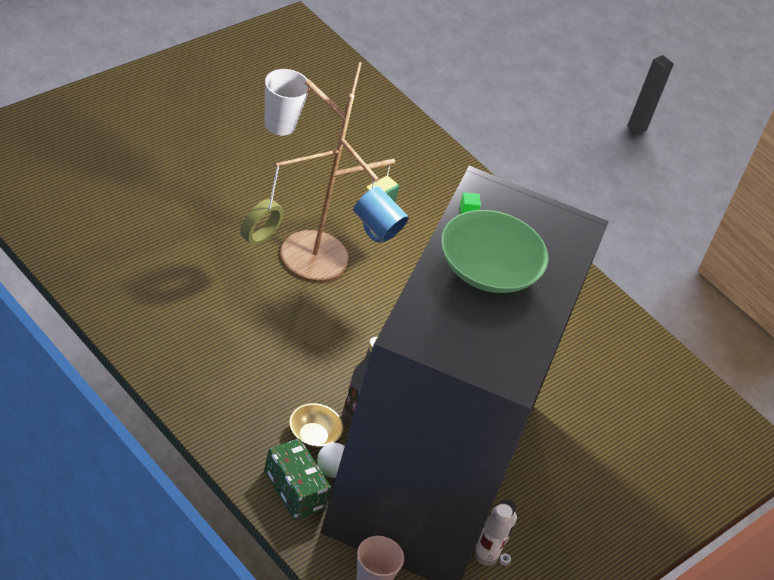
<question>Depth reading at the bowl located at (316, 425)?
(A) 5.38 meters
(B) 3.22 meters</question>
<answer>B</answer>
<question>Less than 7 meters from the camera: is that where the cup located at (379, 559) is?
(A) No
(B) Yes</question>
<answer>B</answer>
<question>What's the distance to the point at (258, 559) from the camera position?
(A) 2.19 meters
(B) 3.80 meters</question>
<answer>B</answer>
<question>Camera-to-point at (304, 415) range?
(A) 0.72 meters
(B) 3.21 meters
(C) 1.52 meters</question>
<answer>B</answer>
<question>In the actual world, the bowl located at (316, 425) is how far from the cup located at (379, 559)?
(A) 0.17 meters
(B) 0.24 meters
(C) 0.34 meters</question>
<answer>C</answer>
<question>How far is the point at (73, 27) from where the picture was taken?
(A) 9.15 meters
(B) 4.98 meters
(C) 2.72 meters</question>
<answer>B</answer>
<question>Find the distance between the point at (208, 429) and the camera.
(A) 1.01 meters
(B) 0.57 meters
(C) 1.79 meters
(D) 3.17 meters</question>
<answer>D</answer>
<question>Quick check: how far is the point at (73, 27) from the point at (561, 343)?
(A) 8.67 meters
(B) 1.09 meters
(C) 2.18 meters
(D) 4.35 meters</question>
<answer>C</answer>
